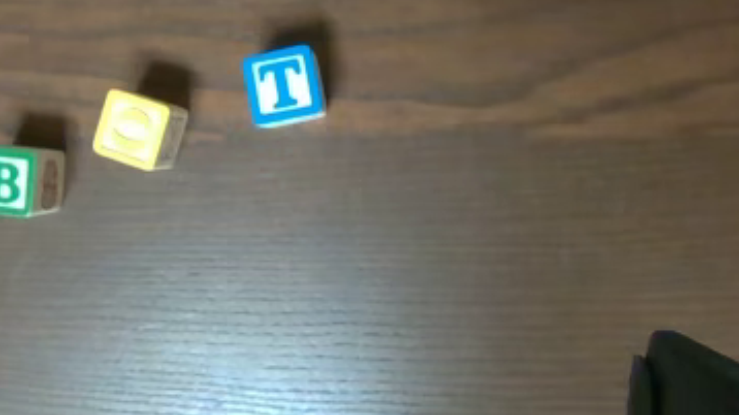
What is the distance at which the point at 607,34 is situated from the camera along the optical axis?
1.008 feet

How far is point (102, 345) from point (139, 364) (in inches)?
0.83

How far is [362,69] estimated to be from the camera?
12.22 inches

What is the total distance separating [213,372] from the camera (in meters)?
0.325

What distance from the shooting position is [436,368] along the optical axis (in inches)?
12.69

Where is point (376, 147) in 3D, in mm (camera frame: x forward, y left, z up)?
(313, -3, 28)

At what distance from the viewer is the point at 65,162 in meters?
0.316

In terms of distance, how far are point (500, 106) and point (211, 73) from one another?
5.33 inches

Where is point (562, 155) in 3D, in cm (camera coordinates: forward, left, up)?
(31.2, -8.5, 2.4)

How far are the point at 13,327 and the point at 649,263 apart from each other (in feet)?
1.004

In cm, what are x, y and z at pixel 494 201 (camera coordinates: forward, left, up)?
(31.5, -5.6, 0.3)

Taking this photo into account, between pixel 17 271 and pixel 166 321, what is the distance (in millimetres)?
81

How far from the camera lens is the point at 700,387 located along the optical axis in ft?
0.285

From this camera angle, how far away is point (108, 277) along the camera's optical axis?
0.321 m

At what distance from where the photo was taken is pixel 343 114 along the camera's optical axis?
31.2cm

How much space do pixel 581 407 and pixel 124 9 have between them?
11.16 inches

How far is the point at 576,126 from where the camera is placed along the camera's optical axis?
1.021 ft

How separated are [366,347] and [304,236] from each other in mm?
60
